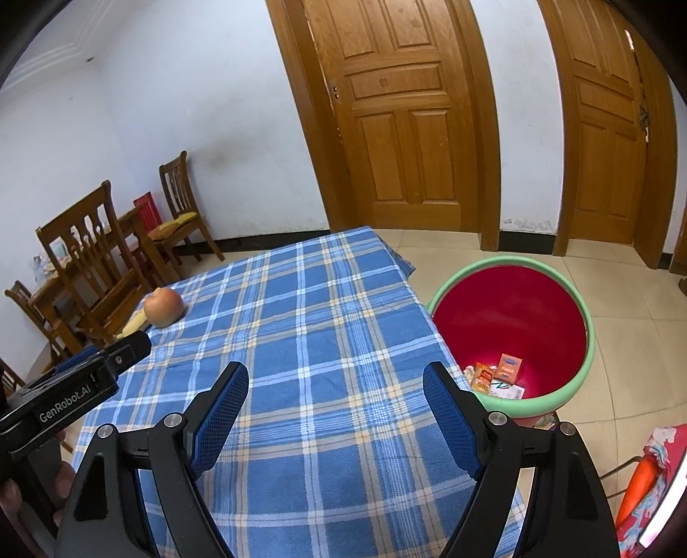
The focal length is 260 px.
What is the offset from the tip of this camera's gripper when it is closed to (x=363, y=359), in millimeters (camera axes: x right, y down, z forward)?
(26, 32, 138)

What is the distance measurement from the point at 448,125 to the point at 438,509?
1.515 metres

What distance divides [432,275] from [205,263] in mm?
1737

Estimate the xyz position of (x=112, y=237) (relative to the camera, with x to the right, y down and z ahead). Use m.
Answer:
(-1.001, -0.250, 0.847)

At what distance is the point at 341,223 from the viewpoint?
4.971 ft

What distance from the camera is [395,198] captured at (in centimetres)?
152.6

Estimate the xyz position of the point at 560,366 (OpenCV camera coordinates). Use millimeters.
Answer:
(348, 113, 292)

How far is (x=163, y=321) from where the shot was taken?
37.6 centimetres

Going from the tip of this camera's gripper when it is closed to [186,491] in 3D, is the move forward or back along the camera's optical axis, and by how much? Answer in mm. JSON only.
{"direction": "back", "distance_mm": 85}

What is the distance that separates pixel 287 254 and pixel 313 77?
1.210 m

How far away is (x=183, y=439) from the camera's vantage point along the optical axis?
2.54 inches

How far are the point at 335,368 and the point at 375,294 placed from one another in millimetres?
121

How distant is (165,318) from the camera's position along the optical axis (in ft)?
1.230

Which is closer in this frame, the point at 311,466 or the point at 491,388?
the point at 311,466

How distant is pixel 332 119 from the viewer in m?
1.278

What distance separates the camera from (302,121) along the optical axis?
1164 millimetres

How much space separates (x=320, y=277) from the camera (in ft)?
1.343

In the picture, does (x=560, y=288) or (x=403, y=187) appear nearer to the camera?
(x=560, y=288)

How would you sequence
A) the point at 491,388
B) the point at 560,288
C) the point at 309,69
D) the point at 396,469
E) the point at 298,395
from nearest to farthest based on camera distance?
the point at 396,469, the point at 298,395, the point at 560,288, the point at 491,388, the point at 309,69

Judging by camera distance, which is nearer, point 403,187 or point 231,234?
point 403,187

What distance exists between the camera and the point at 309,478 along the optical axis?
17.8 cm

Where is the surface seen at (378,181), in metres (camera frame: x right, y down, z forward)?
(0.248, -0.681, 1.497)

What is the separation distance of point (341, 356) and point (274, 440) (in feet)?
0.365

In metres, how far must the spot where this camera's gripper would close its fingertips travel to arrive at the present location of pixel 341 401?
0.122

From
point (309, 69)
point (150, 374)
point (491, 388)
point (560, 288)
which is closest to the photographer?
point (560, 288)

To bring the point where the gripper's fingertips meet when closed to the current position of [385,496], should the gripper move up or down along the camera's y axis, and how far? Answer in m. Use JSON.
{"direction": "down", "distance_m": 0.115}

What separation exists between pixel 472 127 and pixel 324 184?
881 mm
